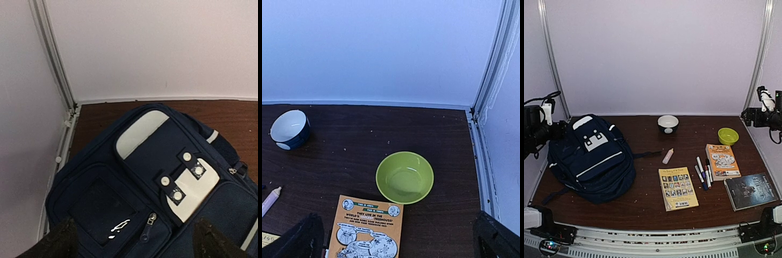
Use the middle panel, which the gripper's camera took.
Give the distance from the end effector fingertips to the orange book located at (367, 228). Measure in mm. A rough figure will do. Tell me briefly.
Around 257 mm, I'd say.
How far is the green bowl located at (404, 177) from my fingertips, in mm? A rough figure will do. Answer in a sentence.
Distance is 298 mm.
